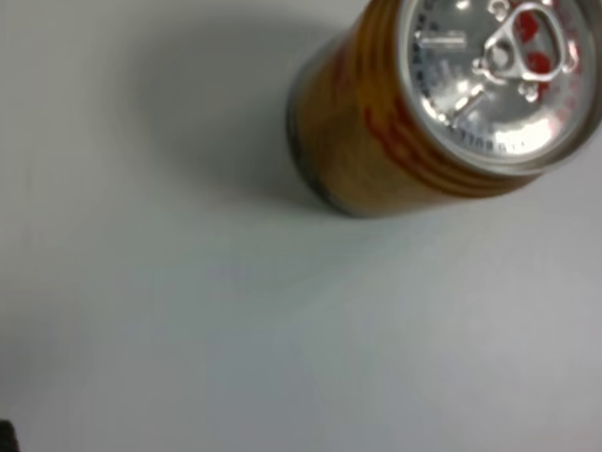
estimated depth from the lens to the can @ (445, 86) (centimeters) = 16.8
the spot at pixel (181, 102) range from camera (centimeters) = 24.3
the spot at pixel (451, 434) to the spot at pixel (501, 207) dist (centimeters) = 8.2
